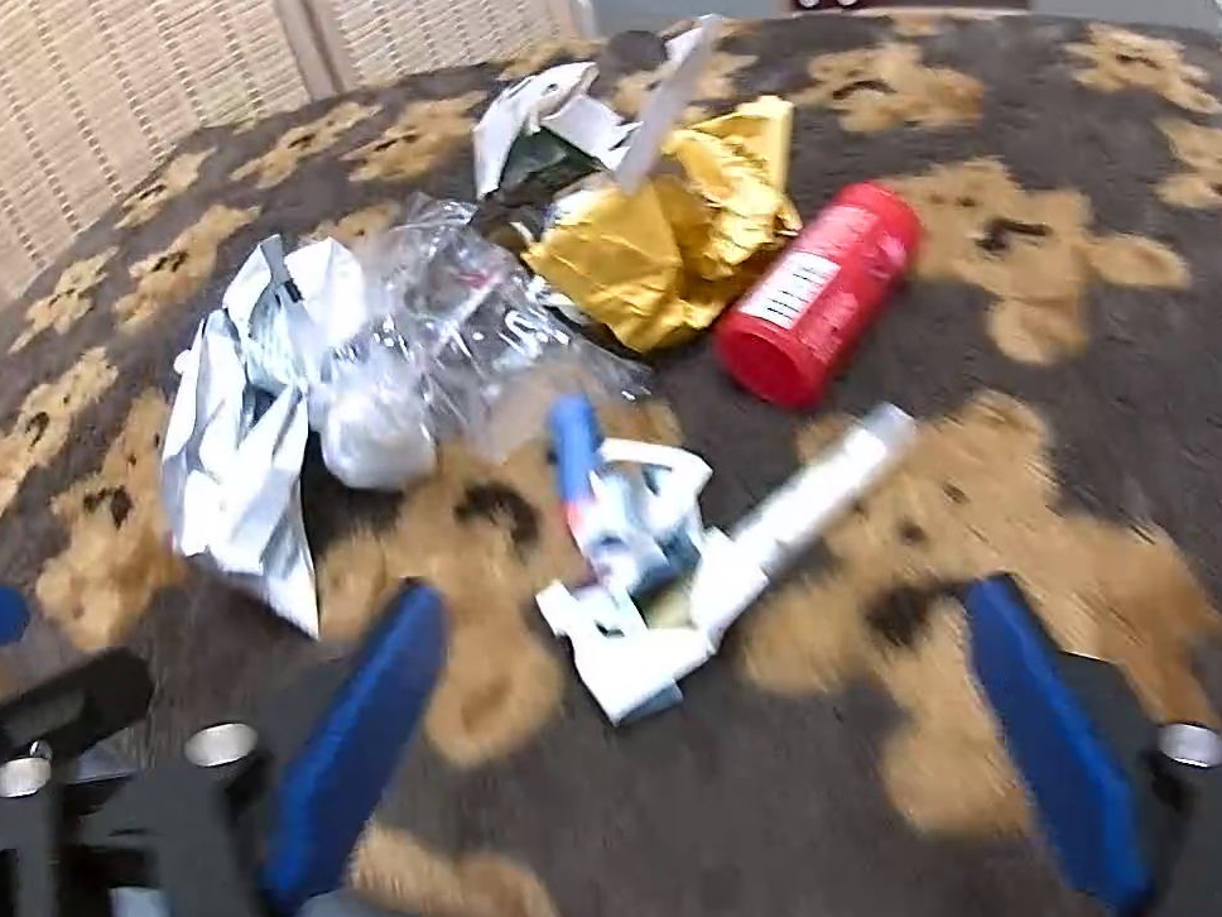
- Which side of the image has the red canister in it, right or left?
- right
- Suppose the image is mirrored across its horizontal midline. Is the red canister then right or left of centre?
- right
